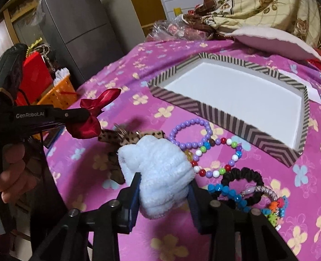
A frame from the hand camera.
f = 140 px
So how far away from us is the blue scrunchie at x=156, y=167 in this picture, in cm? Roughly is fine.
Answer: 11 cm.
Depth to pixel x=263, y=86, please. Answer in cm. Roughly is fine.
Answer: 26 cm.
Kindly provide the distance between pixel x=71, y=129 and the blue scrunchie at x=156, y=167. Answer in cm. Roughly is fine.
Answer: 14 cm.
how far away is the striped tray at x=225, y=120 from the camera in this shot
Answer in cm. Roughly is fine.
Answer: 19 cm.
